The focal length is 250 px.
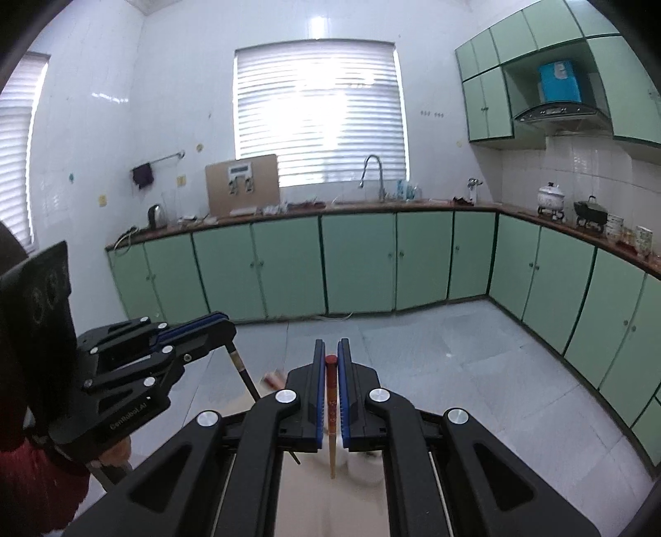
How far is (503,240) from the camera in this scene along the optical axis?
159.2 cm

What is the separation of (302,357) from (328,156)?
153.1 centimetres

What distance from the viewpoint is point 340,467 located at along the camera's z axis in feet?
1.200

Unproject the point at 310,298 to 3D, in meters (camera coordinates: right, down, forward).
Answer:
(-0.139, 0.120, 1.739)

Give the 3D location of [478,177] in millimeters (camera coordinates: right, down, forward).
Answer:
(1446, -1011, 2021)

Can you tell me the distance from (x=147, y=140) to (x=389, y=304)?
8.385 feet

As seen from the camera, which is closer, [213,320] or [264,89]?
[213,320]

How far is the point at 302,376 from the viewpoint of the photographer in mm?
92

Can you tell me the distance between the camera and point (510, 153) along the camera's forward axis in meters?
1.796

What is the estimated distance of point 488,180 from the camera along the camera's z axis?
2035 mm

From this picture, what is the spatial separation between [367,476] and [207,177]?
188.4 cm

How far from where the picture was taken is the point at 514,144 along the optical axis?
1500 mm

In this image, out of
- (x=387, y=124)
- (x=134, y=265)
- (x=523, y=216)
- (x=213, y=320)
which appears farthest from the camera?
(x=387, y=124)

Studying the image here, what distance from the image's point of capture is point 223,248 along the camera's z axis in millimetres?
1554

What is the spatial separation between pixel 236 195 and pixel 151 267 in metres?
0.837

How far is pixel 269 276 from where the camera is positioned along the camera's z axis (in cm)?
165.2

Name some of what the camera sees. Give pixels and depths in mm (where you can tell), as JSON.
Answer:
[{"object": "holder", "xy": [363, 466], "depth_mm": 300}, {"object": "red chopstick", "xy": [331, 412]}]

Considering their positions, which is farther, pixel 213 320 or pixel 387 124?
pixel 387 124
